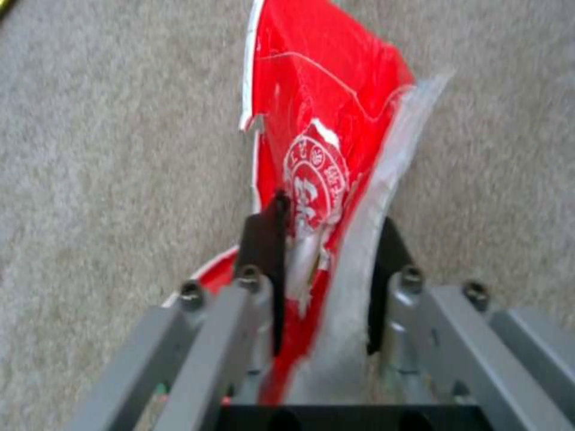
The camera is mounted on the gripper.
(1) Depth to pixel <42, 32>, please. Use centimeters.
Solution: Maybe 20.3 centimeters.
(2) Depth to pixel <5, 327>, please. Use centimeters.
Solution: Maybe 15.3 centimeters.
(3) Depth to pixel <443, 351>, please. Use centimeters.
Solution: Maybe 7.0 centimeters.
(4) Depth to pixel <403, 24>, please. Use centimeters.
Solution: Maybe 16.7 centimeters.
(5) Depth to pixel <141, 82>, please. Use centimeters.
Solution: Maybe 18.1 centimeters.
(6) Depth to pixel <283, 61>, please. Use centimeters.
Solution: Maybe 12.2 centimeters.
